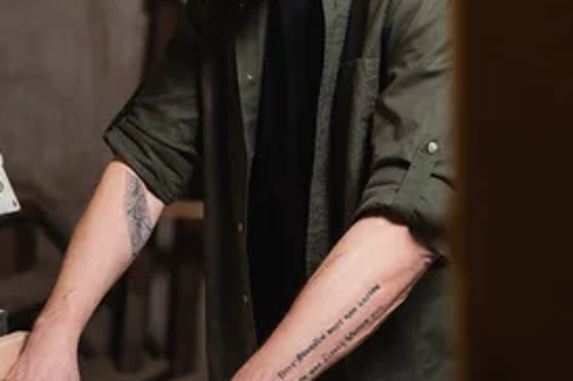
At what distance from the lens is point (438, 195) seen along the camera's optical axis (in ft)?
5.16

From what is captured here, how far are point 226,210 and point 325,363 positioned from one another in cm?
54

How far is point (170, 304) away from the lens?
168 inches

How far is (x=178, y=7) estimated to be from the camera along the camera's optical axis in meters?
4.15

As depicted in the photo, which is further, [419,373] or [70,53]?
[70,53]

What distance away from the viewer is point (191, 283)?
423cm

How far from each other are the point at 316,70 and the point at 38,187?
8.32ft

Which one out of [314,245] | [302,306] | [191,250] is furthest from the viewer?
[191,250]

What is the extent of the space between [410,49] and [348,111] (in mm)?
160

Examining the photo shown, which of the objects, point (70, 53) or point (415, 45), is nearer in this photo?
point (415, 45)

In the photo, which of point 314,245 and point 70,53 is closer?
point 314,245

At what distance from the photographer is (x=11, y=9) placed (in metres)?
4.35

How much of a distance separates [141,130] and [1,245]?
232cm

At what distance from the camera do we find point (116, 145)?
82.9 inches

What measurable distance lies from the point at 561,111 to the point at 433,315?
1.51 metres

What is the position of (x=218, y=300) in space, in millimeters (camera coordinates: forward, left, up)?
(2094, 104, -168)

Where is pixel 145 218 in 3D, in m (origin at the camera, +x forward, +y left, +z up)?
(2.07, 0.21, -0.04)

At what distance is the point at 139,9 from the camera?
4.24 meters

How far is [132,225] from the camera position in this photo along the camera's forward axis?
204cm

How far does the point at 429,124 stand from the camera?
161 cm

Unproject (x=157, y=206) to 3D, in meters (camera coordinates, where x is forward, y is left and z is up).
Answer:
(2.11, 0.20, -0.02)

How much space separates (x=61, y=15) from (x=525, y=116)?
13.4 feet

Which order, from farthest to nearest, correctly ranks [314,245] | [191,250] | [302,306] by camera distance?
[191,250] > [314,245] > [302,306]
